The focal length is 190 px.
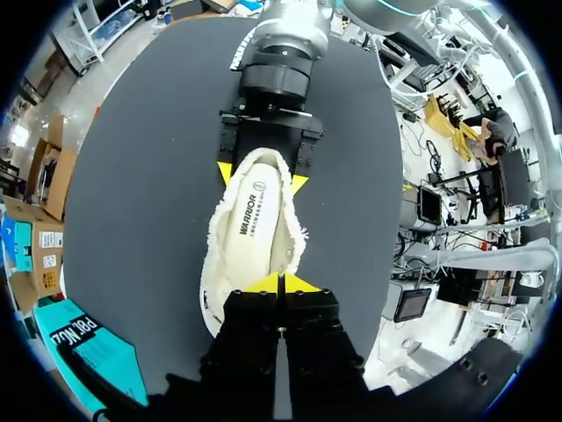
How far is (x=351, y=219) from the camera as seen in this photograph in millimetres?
280

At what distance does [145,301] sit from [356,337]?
36.8cm

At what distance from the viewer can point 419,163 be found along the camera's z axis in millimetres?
1327

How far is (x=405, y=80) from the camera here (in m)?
1.02

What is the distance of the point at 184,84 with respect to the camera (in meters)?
0.26

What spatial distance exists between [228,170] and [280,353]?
292 millimetres

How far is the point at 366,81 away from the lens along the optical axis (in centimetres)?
33.8

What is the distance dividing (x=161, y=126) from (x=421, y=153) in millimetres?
1916

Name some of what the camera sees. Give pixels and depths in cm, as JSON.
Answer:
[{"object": "cream insole", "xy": [255, 221], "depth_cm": 22.9}]

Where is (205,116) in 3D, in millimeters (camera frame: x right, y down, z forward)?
(-126, -148, 261)

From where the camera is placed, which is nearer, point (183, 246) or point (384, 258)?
point (183, 246)

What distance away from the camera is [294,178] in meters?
0.23

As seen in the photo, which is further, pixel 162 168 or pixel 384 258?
pixel 384 258

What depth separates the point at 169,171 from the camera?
0.788ft

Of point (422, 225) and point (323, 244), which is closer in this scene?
point (323, 244)

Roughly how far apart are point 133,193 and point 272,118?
0.790ft

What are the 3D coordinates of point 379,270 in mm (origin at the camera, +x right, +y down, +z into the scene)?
(169, 111, 279)

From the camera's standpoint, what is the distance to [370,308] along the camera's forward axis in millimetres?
268
